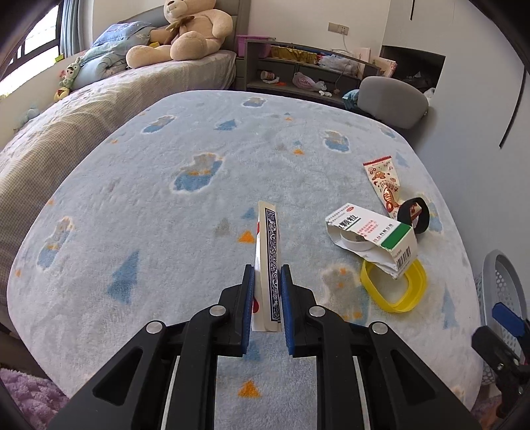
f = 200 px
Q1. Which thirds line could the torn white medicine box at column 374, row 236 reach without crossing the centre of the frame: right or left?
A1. right

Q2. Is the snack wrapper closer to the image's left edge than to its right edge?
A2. no

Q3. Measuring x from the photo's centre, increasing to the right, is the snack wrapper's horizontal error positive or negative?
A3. positive

